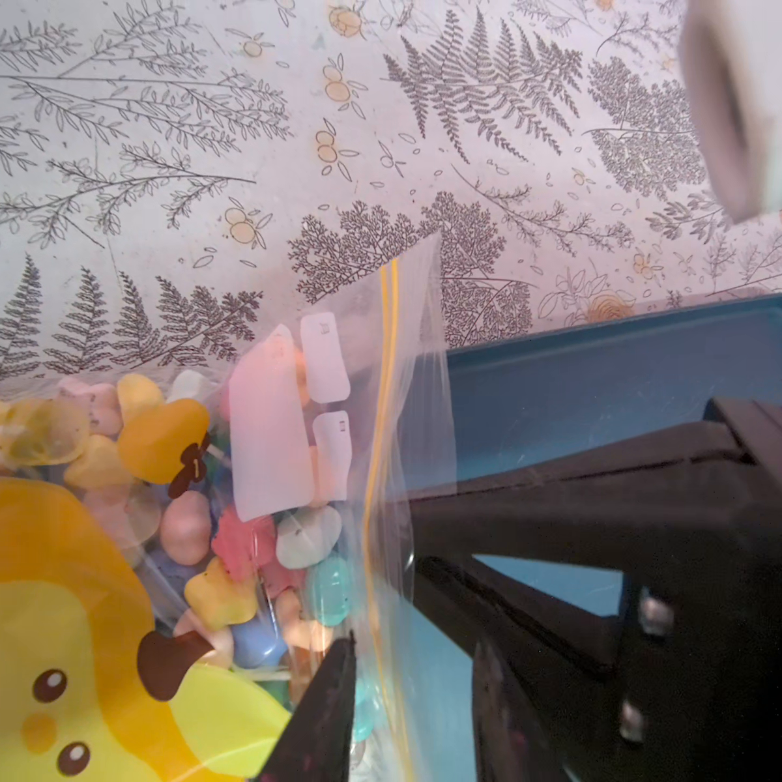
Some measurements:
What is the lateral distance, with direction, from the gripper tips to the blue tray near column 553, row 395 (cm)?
7.1 right
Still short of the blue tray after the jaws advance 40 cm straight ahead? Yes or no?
No
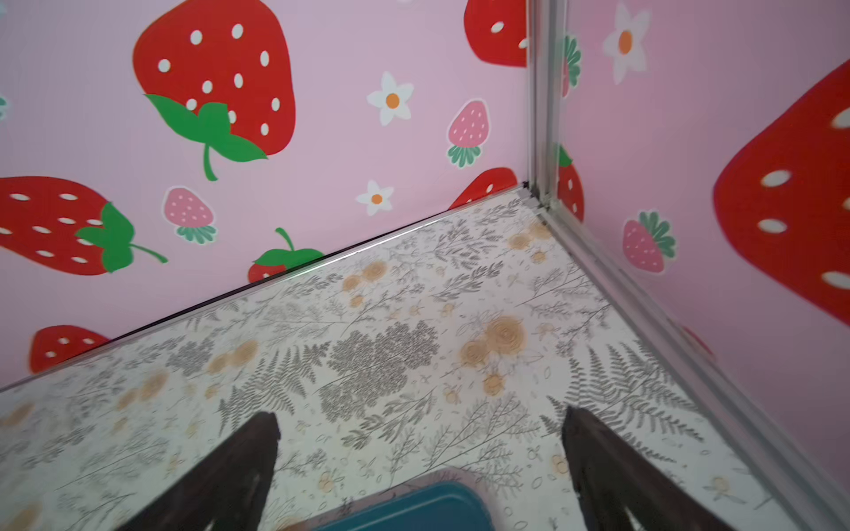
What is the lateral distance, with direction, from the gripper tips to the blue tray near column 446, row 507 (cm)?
2.2 right
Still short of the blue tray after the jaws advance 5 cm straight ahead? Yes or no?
Yes
